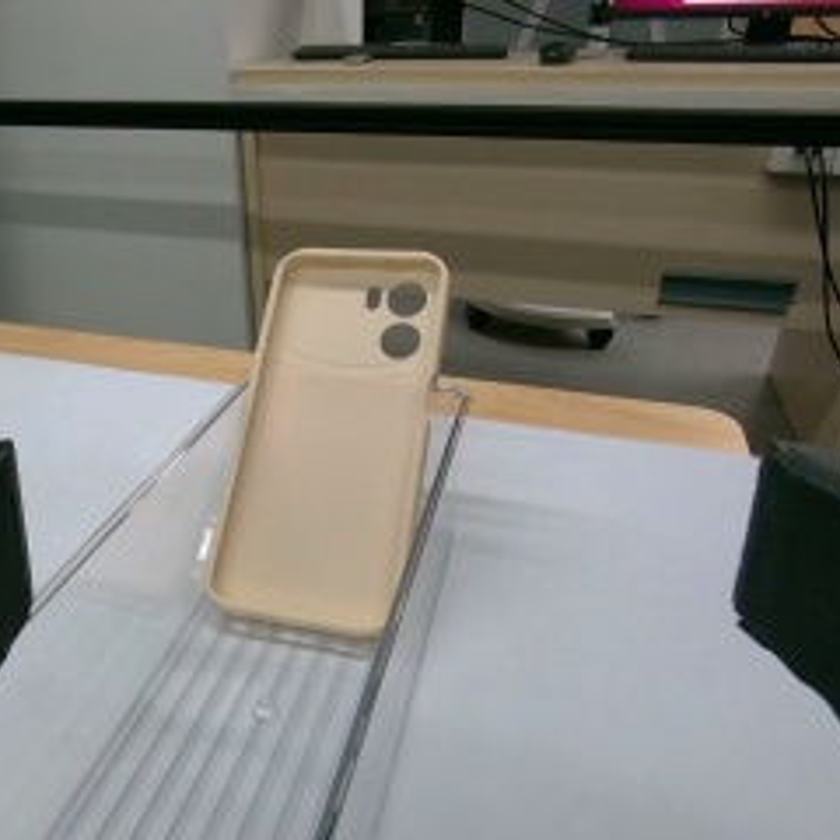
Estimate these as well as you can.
The length of the beige phone case is what? A rough figure will do.
17 cm
